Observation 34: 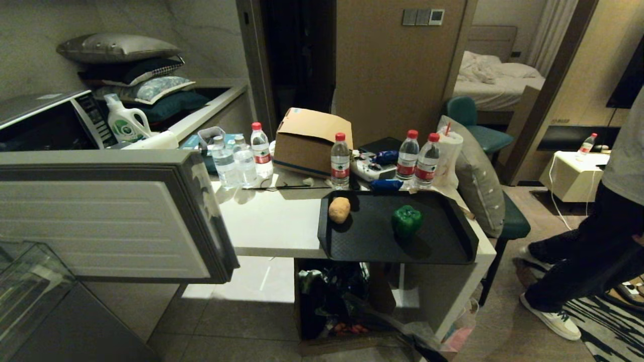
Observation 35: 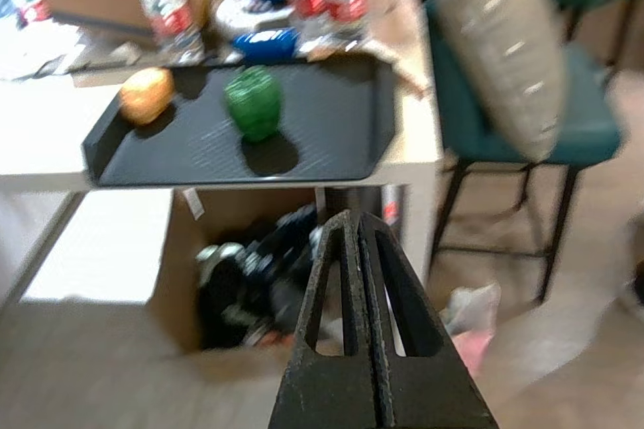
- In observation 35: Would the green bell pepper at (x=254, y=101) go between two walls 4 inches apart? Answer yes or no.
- Yes.
